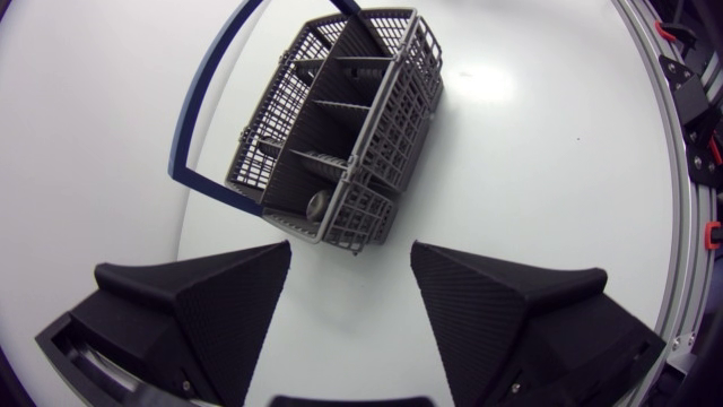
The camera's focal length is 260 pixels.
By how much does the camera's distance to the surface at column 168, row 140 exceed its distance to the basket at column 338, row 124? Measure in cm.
~24.2 cm
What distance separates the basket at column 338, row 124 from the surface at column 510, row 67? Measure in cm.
~22.0 cm
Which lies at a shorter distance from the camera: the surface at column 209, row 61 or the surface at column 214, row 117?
The surface at column 209, row 61
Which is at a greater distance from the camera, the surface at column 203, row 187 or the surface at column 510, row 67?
The surface at column 510, row 67
